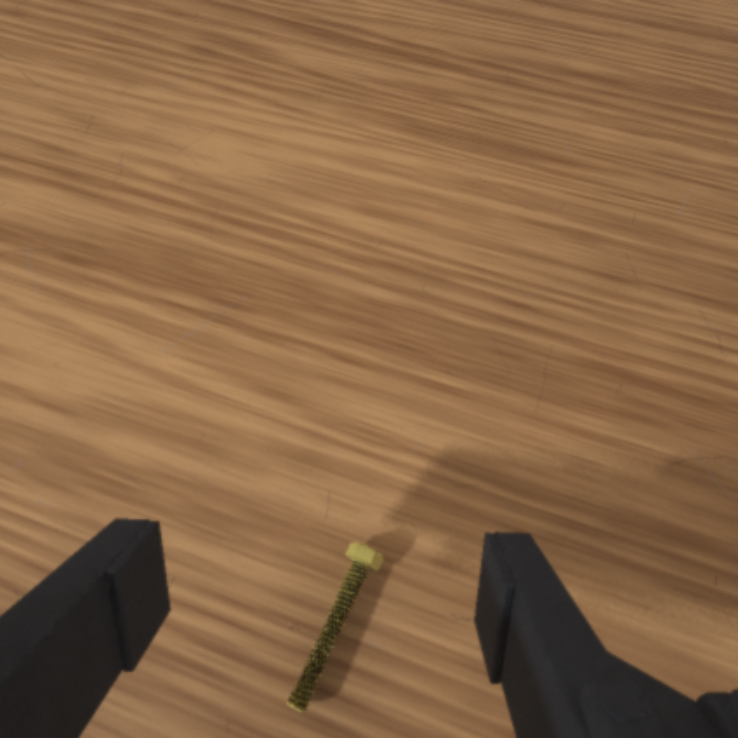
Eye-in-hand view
**What's the range from the camera to the bolt at [341, 605] in cm? Number only.**
12.9

**aim check on the bolt at [341, 605], tolerance 1 cm**
No.

**What is the remaining forward travel for the fingers to reach the surface at [447, 28] in cm? Number only.**
28.2

**Need to align with the surface at [447, 28]: what's my horizontal and vertical correction in cm? Number only. Use signs: + is right and up.**
(5.3, 20.1)

